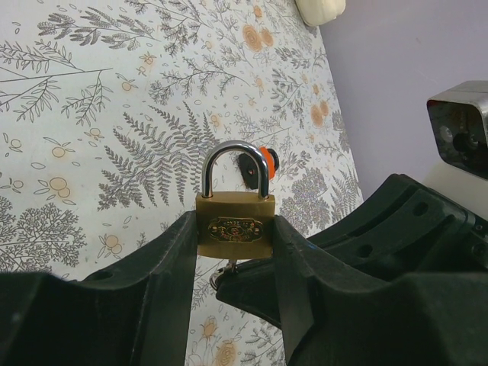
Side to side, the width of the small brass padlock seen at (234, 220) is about 35 mm.
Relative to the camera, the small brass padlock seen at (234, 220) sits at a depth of 136 mm.
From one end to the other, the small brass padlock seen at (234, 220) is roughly 54 mm.
